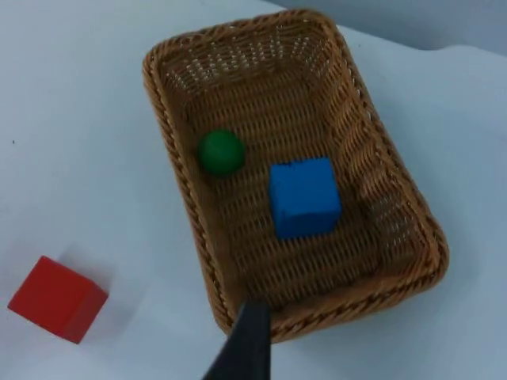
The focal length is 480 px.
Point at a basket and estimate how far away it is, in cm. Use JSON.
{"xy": [272, 78], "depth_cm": 50.1}
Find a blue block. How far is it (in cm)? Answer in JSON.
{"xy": [303, 189], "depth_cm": 39.1}
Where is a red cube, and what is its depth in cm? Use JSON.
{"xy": [57, 298], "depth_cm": 37.3}
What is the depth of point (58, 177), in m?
0.468
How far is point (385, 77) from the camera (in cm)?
52.1
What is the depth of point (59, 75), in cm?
51.5
